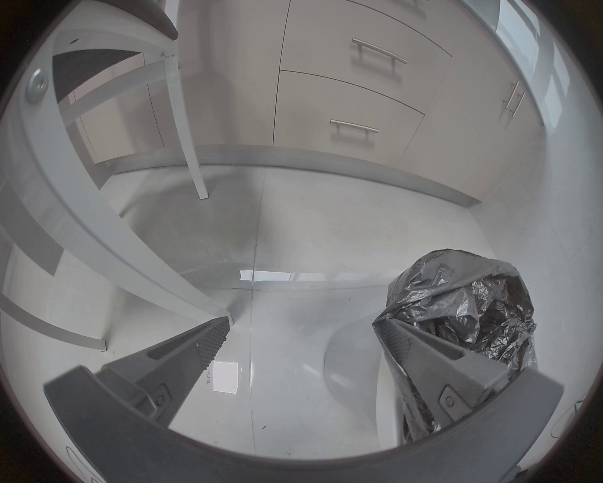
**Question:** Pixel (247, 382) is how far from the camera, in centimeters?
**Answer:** About 22.6 cm.

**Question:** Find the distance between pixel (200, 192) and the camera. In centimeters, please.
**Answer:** Close to 42.5 cm.

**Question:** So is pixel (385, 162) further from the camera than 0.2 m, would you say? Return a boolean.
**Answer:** True

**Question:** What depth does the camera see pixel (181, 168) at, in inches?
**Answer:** Somewhere near 20.2 in.

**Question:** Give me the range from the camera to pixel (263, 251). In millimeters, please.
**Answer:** It's roughly 383 mm from the lens.

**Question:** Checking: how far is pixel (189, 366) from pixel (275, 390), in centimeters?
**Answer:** 27.5 cm

